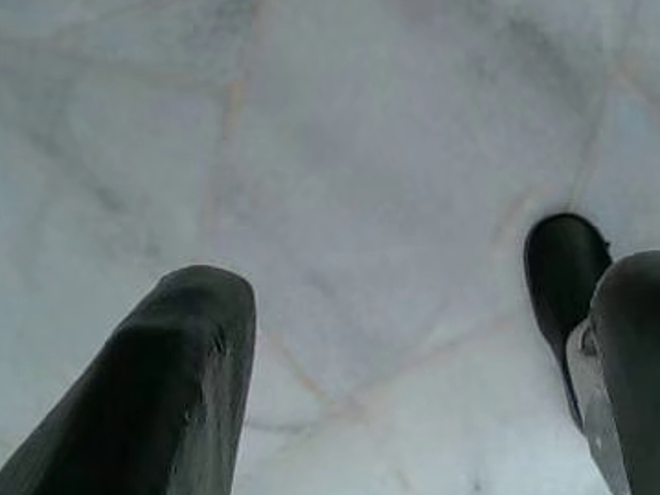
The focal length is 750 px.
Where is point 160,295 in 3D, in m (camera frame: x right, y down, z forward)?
(-0.020, 0.006, 0.091)

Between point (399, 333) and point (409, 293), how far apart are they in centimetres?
3.7

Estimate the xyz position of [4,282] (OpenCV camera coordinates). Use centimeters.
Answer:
(-30.4, 3.3, 71.3)

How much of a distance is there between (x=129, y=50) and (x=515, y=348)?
0.422 m

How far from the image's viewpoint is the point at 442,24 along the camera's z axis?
1.983 ft

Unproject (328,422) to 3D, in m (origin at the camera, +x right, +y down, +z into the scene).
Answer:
(-0.001, 0.156, 0.665)

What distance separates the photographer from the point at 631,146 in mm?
586

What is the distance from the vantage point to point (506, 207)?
0.611m

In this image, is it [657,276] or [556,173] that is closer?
[657,276]

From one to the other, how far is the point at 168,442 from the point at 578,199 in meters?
0.580

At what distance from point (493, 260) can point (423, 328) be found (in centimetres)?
8.4

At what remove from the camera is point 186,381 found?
72 millimetres

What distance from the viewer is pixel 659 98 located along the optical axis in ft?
1.897

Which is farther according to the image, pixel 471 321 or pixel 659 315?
pixel 471 321

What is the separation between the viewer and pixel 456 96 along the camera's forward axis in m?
0.608

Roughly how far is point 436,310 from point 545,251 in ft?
0.343

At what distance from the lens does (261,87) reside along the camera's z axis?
63.7cm

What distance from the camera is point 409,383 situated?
0.645 metres

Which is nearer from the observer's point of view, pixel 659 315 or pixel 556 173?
pixel 659 315

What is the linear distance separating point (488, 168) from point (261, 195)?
0.639 feet

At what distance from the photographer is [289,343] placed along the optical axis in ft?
2.173
